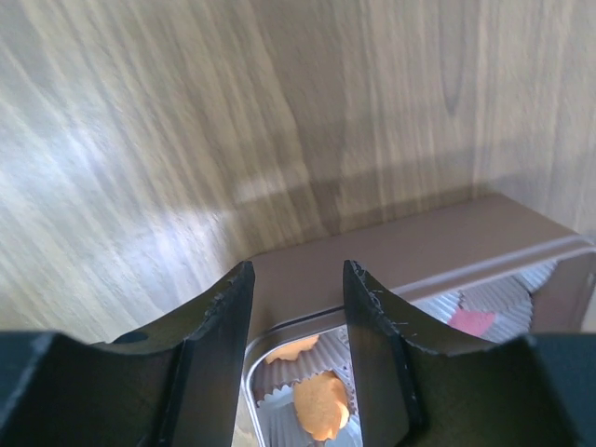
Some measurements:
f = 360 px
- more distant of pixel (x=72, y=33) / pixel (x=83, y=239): Pixel (x=83, y=239).
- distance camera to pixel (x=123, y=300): 17.6 cm.
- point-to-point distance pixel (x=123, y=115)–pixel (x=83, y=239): 5.8 cm.
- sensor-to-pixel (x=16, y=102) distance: 12.8 cm.
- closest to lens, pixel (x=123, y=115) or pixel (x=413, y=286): Pixel (x=123, y=115).
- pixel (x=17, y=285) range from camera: 15.8 cm.
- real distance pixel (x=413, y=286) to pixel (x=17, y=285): 17.5 cm.
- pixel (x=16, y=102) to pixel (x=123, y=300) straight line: 9.4 cm.
